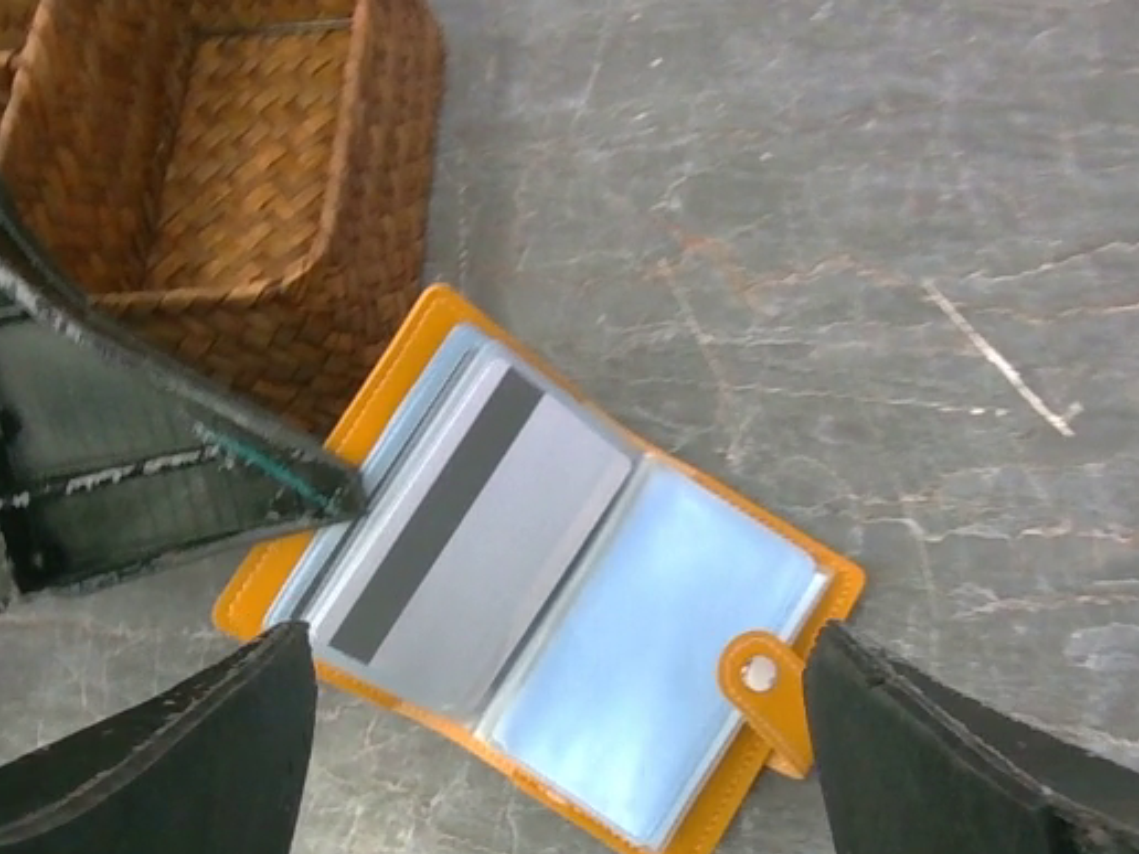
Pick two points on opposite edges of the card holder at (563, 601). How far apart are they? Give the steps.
Physical size ≈ 13.9 cm
Edges: (364, 478), (804, 772)
Apparent size = sqrt((804 - 364)^2 + (772 - 478)^2) = 529 px
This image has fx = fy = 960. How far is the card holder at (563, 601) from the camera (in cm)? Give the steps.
Distance from the camera = focal length * physical size / apparent size = 960 * 13.9 / 529 = 25.2 cm
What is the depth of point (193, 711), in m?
0.104
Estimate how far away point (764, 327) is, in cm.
31.8
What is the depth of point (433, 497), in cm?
24.0
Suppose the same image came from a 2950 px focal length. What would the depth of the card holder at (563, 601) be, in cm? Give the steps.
Distance from the camera = focal length * physical size / apparent size = 2950 * 13.9 / 529 = 77.5 cm
